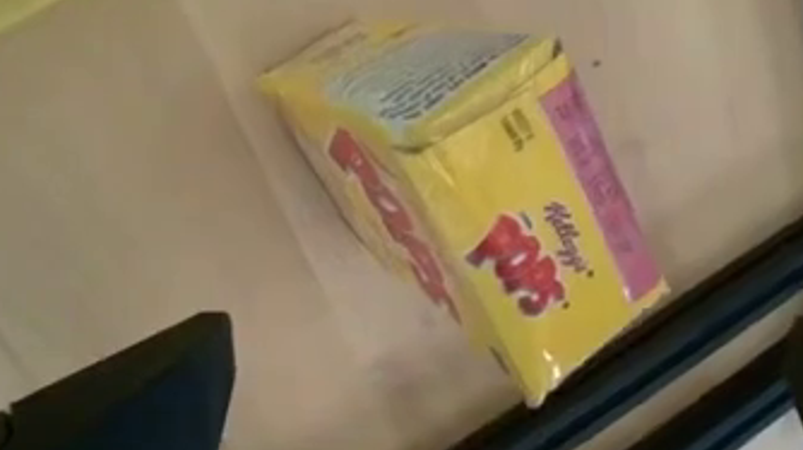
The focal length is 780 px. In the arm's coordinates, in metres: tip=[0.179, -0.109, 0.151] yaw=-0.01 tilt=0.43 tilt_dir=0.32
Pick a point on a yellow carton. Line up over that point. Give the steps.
Yellow carton: pixel (474, 200)
Spot straight below the gripper: (274, 170)
Error right in the picture ~ 0.015 m
Error up in the picture ~ 0.011 m (measured in the arm's xy plane; from this camera angle, the point appears below the landing spot)
Picture right, in the arm's axes = (cos(yaw), sin(yaw)) = (cos(-0.01), sin(-0.01)) = (1.000, -0.010)
Picture up, in the arm's axes = (-sin(yaw), cos(yaw)) = (0.010, 1.000)
Move = error right * picture right + error up * picture up = 0.015 * (1.000, -0.010) + 0.011 * (0.010, 1.000) = (0.015, 0.011) m
New position = tip + move = (0.179, -0.109) + (0.015, 0.011) = (0.194, -0.098) m
Distance to move = sqrt(0.015**2 + 0.011**2) = 0.019 m
Lined up before the move (within 0.02 m)? 0.019 < 0.02, so yes
